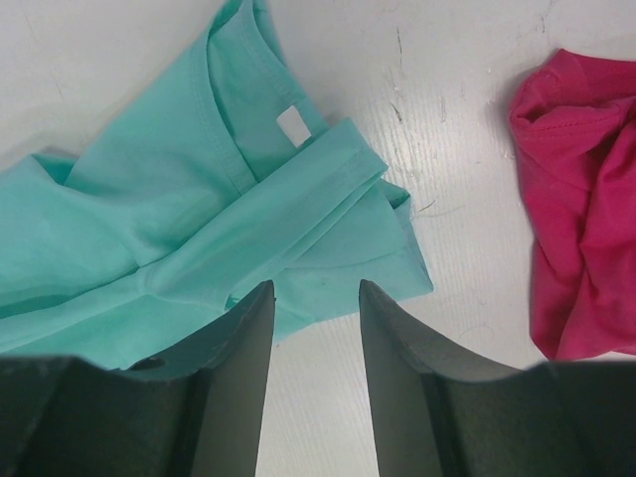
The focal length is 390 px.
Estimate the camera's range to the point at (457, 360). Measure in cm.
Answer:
7.4 cm
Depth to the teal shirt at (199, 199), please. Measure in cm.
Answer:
26.2 cm
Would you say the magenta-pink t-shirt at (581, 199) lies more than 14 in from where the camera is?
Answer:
No
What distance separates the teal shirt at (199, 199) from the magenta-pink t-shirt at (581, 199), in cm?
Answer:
25.0 cm
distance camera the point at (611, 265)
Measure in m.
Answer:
0.254 m
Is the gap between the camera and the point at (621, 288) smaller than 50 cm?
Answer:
Yes
